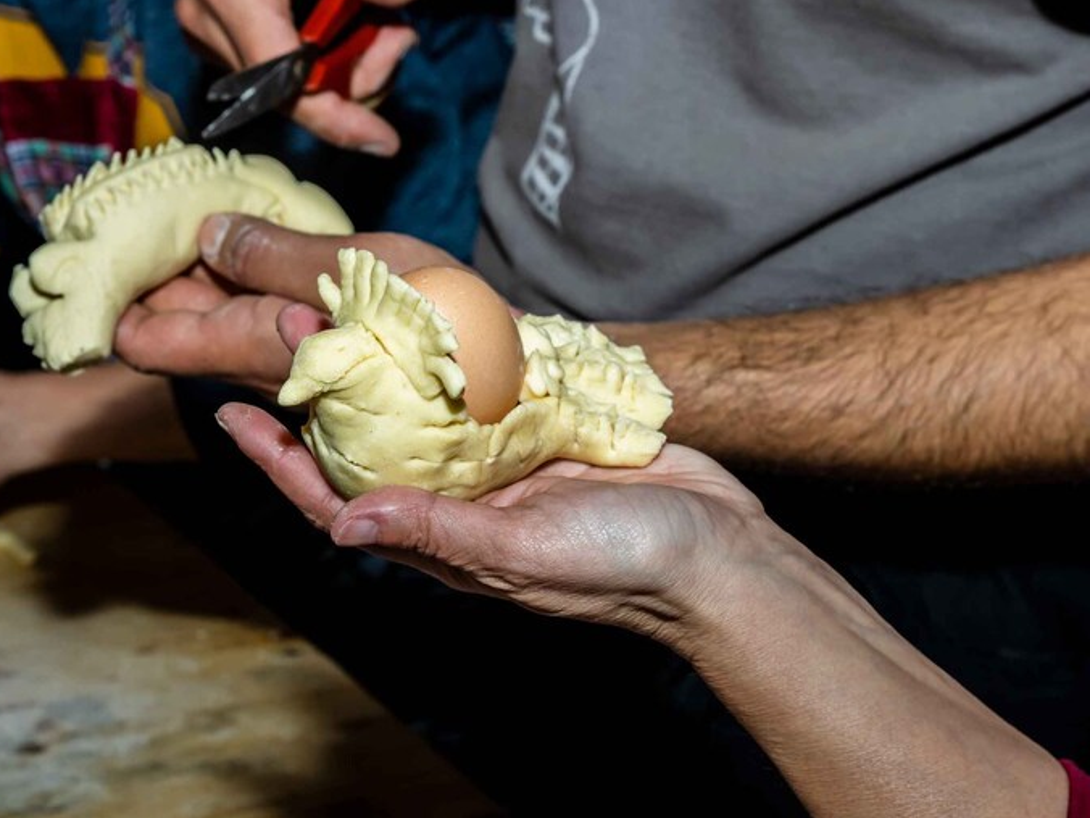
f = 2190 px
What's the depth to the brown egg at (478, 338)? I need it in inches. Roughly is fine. 27 inches.
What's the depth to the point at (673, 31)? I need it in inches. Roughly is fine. 36 inches.
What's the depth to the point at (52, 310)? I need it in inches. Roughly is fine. 33 inches.
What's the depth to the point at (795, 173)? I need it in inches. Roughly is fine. 35 inches.
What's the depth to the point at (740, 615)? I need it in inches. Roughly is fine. 26 inches.
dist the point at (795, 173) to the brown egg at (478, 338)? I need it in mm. 239 millimeters.
